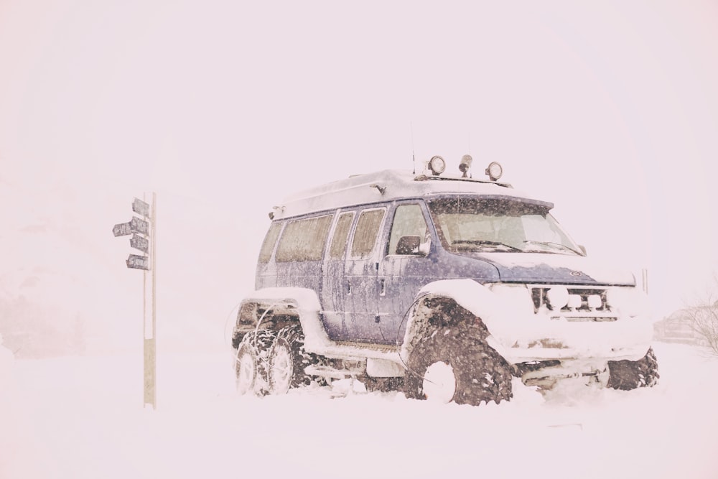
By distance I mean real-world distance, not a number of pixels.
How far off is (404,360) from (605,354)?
6.14 ft

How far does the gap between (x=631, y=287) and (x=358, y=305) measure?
2.96 m

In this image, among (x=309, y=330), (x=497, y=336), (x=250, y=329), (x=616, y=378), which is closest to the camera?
(x=497, y=336)

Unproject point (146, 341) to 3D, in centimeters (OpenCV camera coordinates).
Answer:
(-288, 139, 930)

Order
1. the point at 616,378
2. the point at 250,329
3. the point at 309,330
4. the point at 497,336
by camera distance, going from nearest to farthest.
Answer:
1. the point at 497,336
2. the point at 616,378
3. the point at 309,330
4. the point at 250,329

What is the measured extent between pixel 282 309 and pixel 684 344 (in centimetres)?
1773

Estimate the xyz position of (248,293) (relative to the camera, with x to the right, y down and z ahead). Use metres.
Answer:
(-1.67, 0.81, 10.34)

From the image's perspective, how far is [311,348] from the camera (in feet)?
27.6

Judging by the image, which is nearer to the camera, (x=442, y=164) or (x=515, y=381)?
(x=515, y=381)

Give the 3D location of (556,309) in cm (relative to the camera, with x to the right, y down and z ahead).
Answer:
(179, 63, 619)

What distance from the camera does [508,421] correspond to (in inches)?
217

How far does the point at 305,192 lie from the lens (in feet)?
32.5

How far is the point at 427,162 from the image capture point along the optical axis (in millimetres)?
7797

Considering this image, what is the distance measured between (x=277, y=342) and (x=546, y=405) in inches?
174

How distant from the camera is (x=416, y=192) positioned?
7473mm

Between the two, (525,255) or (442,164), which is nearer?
(525,255)

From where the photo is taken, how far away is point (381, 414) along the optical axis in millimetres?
6562

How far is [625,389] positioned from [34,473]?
18.5ft

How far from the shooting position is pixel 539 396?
6.08 m

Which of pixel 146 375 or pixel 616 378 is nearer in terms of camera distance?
pixel 616 378

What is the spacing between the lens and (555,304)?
6180mm

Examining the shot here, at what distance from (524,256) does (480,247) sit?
0.56m

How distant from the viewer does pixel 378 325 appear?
762 cm
